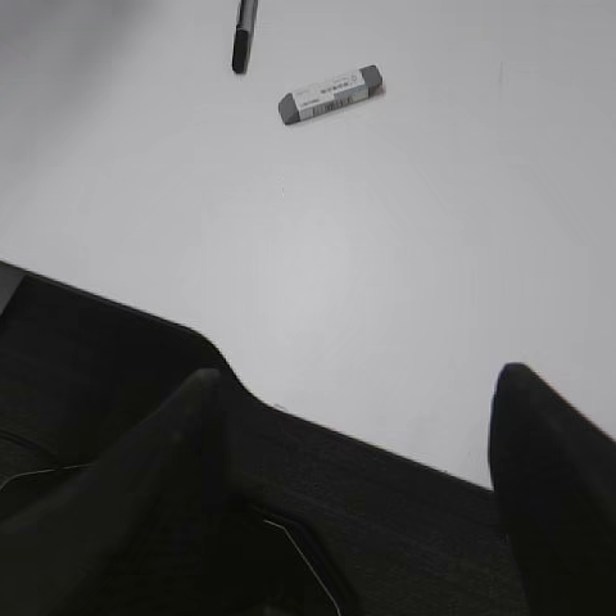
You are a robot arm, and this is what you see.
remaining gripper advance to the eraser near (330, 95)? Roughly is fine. 290 mm
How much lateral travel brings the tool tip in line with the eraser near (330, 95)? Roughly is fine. left by 14 mm
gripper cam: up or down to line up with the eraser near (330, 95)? up
